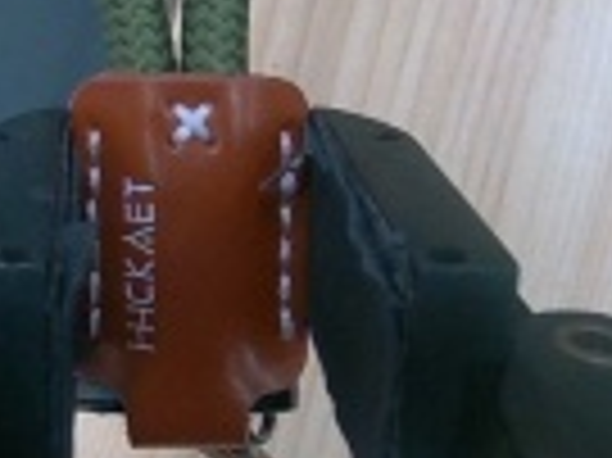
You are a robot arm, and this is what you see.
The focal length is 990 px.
hey which is further back, point (455, 423) or point (487, 111) point (487, 111)
